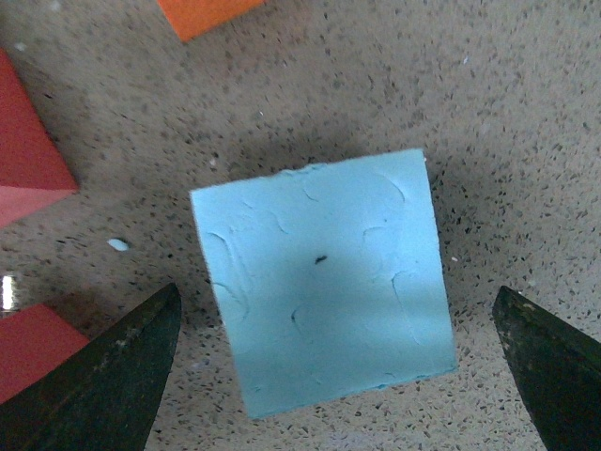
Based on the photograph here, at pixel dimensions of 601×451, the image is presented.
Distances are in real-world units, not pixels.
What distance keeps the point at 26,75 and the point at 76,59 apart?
0.062ft

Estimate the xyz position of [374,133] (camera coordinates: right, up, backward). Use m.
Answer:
(0.030, 0.039, -0.152)

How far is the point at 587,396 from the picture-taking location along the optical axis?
72 mm

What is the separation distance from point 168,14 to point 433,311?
12.6cm

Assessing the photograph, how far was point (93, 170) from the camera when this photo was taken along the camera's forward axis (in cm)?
14.3

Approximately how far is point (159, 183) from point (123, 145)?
0.02 meters

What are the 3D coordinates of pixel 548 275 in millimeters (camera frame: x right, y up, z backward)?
(108, -19, -162)

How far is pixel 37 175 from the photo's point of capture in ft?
0.40

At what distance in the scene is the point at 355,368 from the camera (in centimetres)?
9.4

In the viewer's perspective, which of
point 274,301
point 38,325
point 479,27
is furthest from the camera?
point 479,27

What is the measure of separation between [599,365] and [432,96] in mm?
115

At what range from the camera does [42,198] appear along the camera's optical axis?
0.13 metres

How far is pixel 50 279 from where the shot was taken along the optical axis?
143mm

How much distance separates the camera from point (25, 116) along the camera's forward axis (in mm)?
131

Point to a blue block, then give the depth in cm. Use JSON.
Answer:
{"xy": [324, 276], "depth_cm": 9.2}

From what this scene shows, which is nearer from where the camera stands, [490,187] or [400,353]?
[400,353]

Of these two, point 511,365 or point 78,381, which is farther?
point 511,365

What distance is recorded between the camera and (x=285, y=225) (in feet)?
0.30
